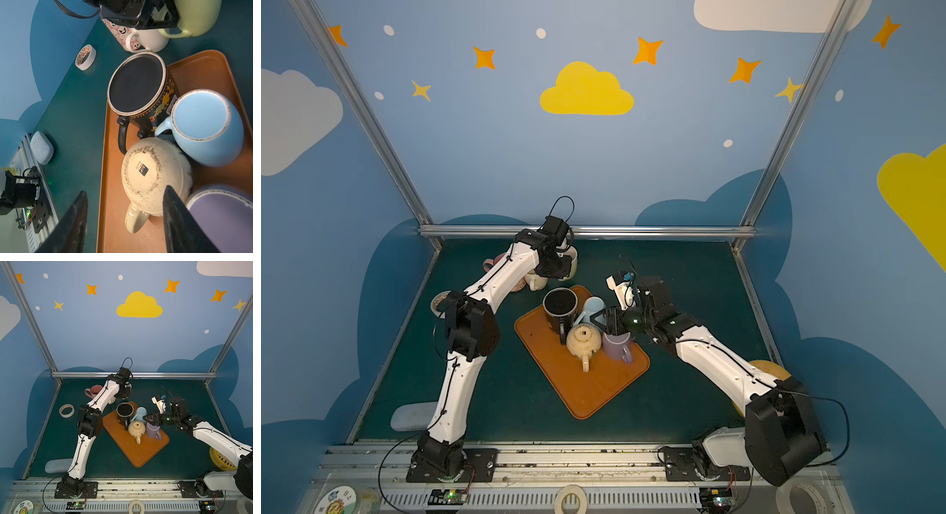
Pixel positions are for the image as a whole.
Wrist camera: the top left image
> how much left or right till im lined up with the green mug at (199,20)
Around 5.1 in right.
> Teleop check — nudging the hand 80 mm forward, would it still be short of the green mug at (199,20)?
yes
